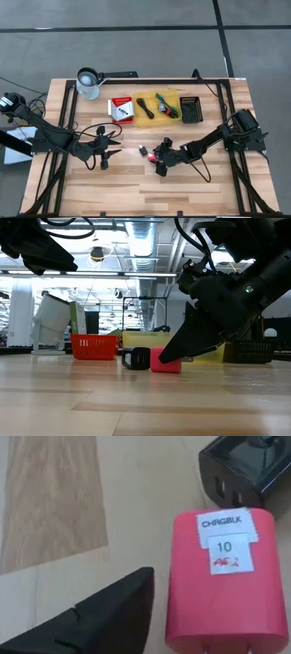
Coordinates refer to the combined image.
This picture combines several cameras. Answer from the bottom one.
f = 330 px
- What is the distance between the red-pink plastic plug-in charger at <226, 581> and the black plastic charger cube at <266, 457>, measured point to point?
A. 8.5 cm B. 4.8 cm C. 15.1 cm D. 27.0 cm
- B.
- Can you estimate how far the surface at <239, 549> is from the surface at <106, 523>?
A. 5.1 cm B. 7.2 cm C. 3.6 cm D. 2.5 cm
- B.
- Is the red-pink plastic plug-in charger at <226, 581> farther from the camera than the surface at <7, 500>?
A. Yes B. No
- B.
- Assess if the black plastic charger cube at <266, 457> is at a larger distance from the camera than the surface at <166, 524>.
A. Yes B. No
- B.
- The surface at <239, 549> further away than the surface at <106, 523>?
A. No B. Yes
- A.
